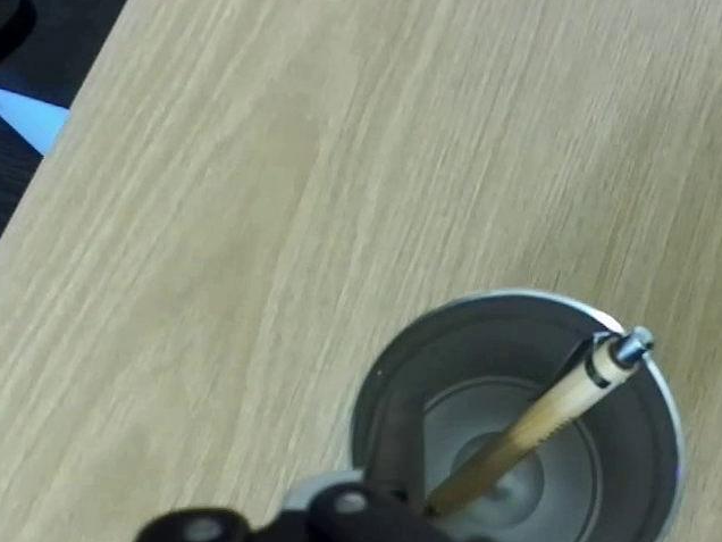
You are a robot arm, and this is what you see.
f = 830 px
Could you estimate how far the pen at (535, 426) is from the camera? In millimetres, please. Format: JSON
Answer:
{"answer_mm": 212}
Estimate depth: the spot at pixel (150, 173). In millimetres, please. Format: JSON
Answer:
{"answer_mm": 367}
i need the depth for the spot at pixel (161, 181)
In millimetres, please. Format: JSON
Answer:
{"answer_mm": 365}
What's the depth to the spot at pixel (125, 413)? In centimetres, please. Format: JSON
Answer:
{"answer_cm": 33.6}
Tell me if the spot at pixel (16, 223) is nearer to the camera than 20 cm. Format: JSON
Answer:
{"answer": false}
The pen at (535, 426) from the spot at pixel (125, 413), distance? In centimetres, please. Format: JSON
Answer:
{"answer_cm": 18.3}
